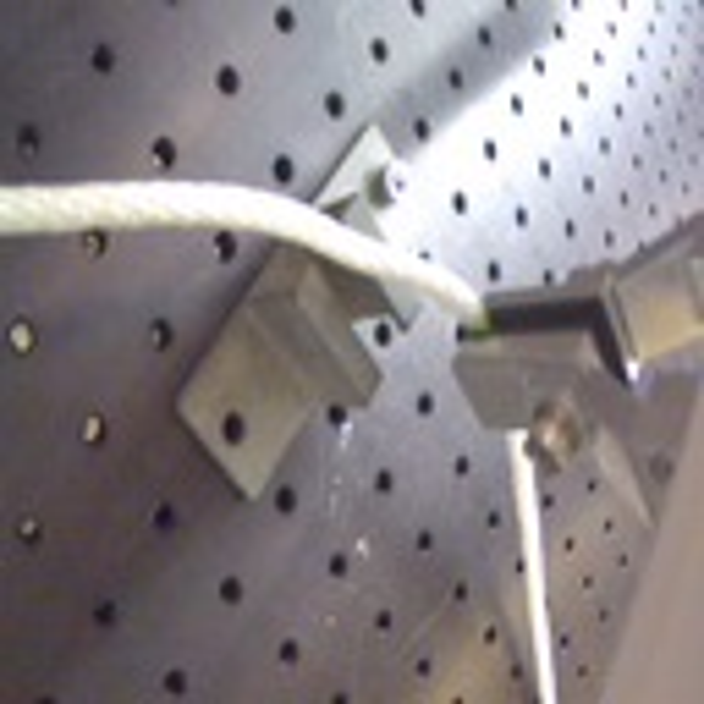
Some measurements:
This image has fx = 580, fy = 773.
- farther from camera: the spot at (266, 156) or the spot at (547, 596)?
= spot at (547, 596)
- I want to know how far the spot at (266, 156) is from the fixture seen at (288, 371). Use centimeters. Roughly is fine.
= 5
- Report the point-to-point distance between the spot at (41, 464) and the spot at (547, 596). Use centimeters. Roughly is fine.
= 20
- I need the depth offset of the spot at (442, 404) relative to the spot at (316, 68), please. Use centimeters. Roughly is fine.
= 3
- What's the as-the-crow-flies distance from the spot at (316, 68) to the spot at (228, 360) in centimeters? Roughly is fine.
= 7
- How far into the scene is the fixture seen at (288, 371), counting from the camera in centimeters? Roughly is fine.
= 16
